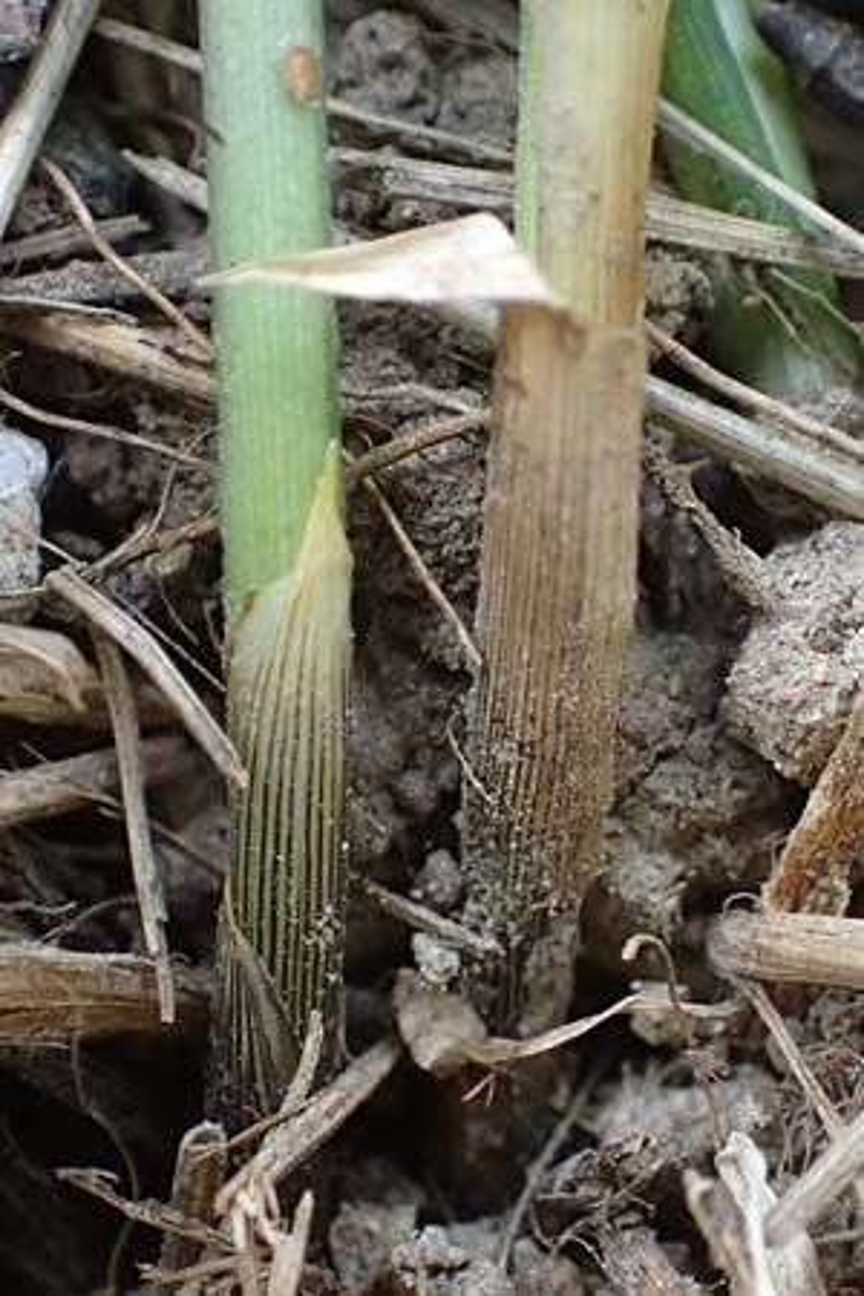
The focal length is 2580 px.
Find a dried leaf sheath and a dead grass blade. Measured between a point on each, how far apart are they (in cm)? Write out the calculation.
Dried leaf sheath: at (554, 623), depth: about 9.3 cm
Dead grass blade: at (136, 816), depth: about 10.1 cm
Difference in the image plane: about 1.8 cm
Depth difference = 10.1 - 9.3 = 0.8 cm
Straight-line distance = sqrt(difference in the image plane^2 + depth difference^2) = sqrt(1.8^2 + 0.8^2) = 2.0 cm
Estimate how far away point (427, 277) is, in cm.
8.4
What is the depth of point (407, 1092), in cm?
11.0
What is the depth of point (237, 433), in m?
0.095
